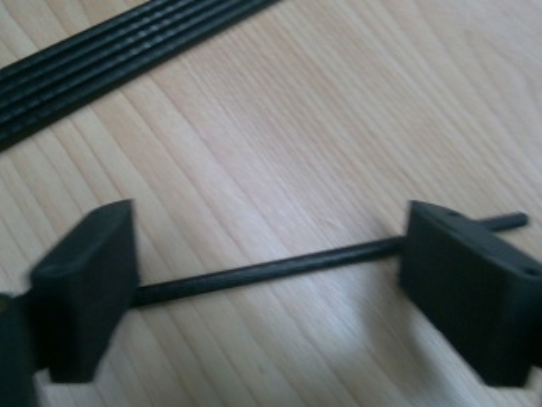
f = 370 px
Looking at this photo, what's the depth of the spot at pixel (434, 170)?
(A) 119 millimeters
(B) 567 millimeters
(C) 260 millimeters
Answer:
A
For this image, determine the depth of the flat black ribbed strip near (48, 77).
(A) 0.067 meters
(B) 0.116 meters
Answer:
B
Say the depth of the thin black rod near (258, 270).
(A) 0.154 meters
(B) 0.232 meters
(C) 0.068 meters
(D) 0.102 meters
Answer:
D
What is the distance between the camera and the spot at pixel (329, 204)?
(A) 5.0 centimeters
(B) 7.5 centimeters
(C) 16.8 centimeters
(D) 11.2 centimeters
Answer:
D
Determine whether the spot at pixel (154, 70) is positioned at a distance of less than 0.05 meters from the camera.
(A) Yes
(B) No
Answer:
B
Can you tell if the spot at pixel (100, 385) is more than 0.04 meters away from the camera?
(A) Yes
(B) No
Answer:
A
